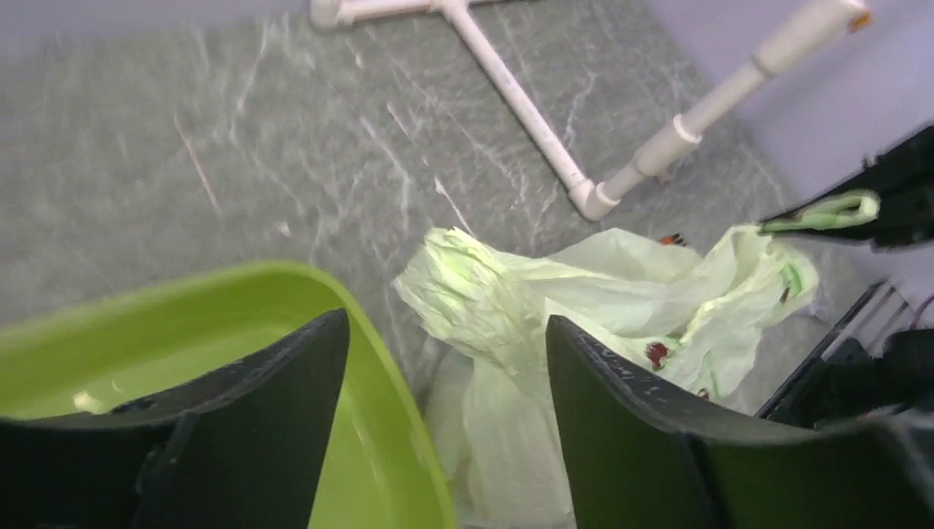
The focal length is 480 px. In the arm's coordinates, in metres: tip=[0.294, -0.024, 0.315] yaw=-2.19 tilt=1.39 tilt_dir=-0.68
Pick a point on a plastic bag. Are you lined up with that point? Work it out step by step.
Plastic bag: at (666, 300)
Going straight down, the gripper lands at: (360, 447)
Error right in the image ≈ 0.168 m
Error up in the image ≈ 0.072 m
Image right, in the arm's axes = (cos(yaw), sin(yaw)) = (cos(-2.19), sin(-2.19)) = (-0.580, -0.814)
Image up, in the arm's axes = (-sin(yaw), cos(yaw)) = (0.814, -0.580)
Move = error right * image right + error up * image up = 0.168 * (-0.580, -0.814) + 0.072 * (0.814, -0.580) = (-0.039, -0.179) m
Target = tip + move = (0.294, -0.024) + (-0.039, -0.179) = (0.255, -0.203) m
Length of the move = sqrt((-0.039)^2 + (-0.179)^2) = 0.183 m
Lined up (within 0.02 m)? 0.183 >= 0.02, so no
